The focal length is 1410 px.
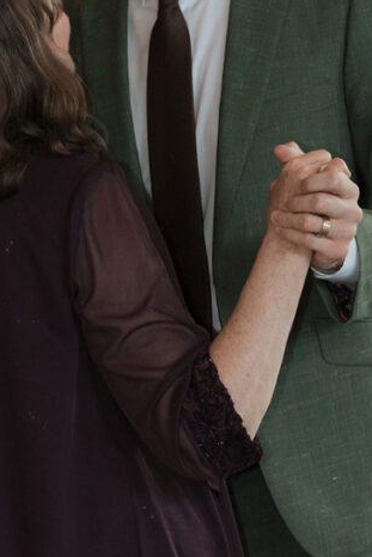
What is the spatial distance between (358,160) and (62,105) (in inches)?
16.3

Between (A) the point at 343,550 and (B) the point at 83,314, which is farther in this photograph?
(A) the point at 343,550

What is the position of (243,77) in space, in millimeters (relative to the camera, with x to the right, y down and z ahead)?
(68, -236, 1642)

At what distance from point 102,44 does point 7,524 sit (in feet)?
2.17

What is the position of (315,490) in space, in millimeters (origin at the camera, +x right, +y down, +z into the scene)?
(149, 244, 1663)

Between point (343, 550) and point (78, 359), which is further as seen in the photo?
point (343, 550)

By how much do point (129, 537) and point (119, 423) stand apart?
111mm

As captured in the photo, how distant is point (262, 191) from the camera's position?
163 centimetres

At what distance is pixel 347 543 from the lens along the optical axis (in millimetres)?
1666

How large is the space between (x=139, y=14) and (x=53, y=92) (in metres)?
0.41

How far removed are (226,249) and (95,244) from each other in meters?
0.31

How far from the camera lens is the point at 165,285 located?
1.41 meters

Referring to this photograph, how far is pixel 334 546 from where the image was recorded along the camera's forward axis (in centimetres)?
166

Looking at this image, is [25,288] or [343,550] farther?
[343,550]

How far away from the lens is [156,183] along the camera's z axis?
1.70 metres

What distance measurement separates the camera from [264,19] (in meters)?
1.65

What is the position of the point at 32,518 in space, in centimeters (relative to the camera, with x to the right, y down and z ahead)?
(-15, 23, 140)

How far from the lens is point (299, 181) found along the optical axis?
1390 millimetres

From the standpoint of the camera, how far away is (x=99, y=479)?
142cm

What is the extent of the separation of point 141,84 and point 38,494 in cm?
59

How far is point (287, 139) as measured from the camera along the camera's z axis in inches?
64.2
